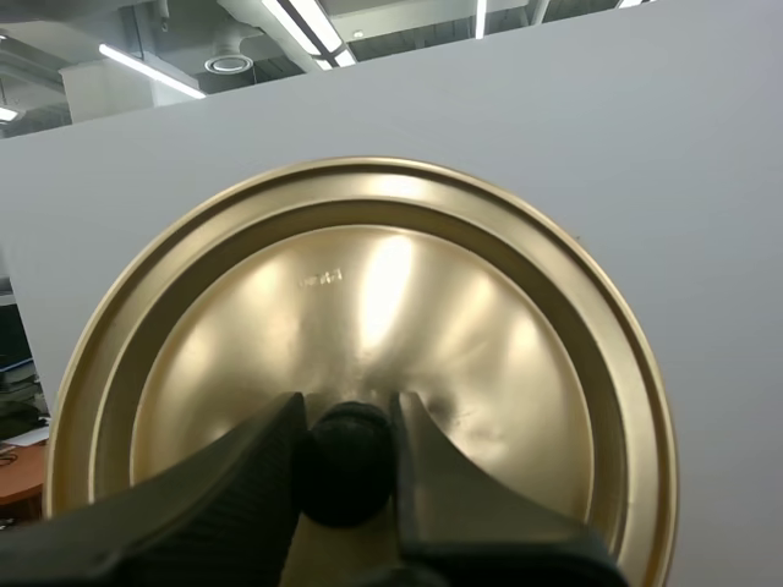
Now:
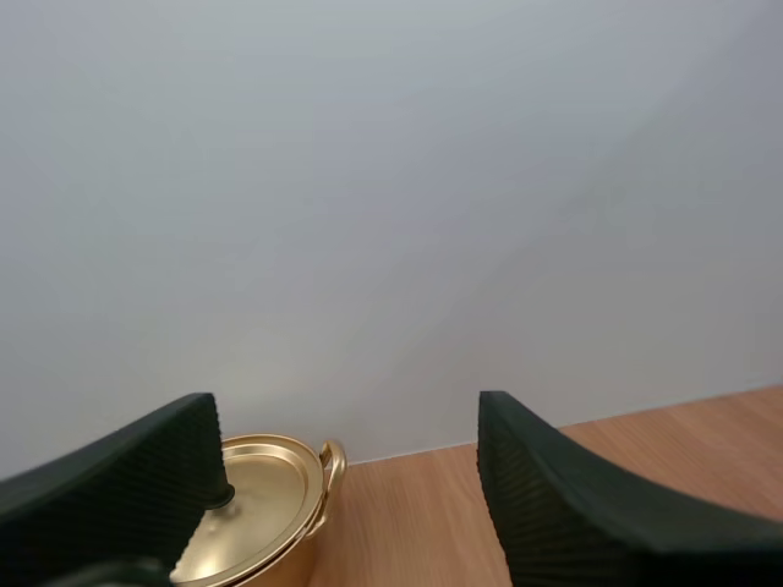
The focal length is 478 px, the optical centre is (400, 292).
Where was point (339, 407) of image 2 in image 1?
out of view
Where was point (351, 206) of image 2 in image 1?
out of view
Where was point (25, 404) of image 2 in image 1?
out of view
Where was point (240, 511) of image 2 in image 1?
out of view
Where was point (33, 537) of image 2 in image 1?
on the gripper
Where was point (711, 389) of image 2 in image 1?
out of view
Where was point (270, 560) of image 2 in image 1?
out of view
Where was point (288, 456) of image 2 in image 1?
out of view
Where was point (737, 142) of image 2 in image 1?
out of view
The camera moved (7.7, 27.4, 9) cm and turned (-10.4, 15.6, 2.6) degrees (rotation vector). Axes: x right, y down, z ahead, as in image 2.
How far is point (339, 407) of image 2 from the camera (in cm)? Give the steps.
Same point in image 1: out of view, so can't triangulate
Depth by eye ≈ 49.3 cm
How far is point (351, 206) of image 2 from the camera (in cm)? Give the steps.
Same point in image 1: out of view, so can't triangulate
Depth by eye ≈ 42.2 cm
